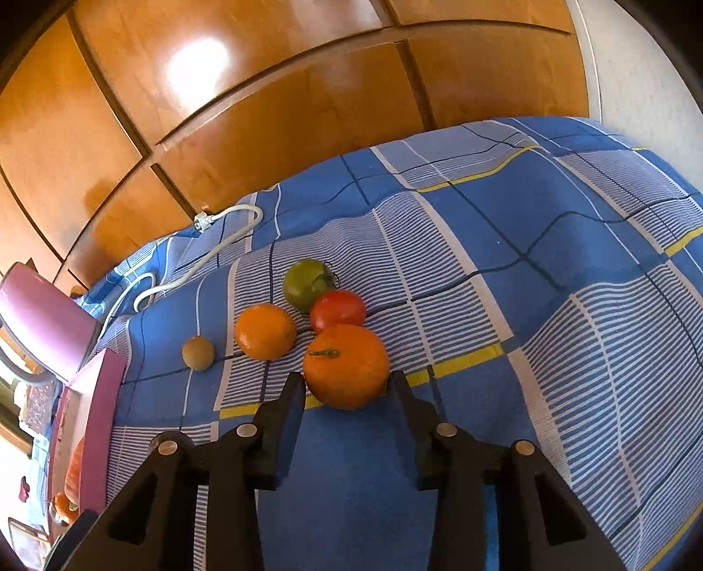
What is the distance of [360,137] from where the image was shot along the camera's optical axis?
0.325 meters

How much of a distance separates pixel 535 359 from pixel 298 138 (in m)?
0.367

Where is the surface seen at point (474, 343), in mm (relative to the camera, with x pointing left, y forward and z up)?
(-62, 119, -18)

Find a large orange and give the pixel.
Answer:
(346, 365)

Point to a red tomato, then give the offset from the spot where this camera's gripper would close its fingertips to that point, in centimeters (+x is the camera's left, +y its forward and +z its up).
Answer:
(337,309), offset (0.5, 1.2, 3.5)

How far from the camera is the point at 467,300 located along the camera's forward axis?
0.135m

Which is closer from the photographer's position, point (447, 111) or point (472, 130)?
point (472, 130)

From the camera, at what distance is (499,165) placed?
197 mm

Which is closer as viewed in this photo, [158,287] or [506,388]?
[506,388]

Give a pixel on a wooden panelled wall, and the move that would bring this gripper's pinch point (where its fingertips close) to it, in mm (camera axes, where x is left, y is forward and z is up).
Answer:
(286, 109), offset (80, 153, 297)

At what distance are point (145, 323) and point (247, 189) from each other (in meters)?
0.240

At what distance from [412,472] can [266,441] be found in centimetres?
4.5

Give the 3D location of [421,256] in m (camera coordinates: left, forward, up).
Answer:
(-0.048, 0.167, 0.032)

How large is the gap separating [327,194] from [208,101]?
229mm

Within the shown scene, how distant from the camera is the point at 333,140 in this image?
32.4cm

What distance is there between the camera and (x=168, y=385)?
0.184 meters

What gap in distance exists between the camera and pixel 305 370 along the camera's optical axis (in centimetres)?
11.6

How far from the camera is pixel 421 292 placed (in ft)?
0.498

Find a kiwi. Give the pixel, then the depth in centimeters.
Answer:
(199, 352), 17.3 centimeters

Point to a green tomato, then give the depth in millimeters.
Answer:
[306,283], 159 millimeters

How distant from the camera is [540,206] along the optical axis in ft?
0.458

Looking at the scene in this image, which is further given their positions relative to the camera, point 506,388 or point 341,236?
point 341,236
